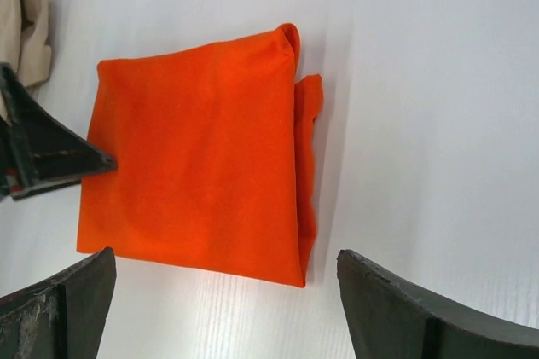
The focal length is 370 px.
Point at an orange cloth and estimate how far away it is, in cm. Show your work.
Location: (204, 114)
Endpoints: (191, 266), (220, 43)
Size in pixels = sqrt((220 - 191)^2 + (266 - 43)^2) = 225 px
True size: about 20.0 cm
Depth = focal length * true size / size in pixels = 370 * 20.0 / 225 = 32.9 cm
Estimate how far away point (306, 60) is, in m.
0.32
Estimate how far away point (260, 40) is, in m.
0.30
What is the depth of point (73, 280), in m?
0.11
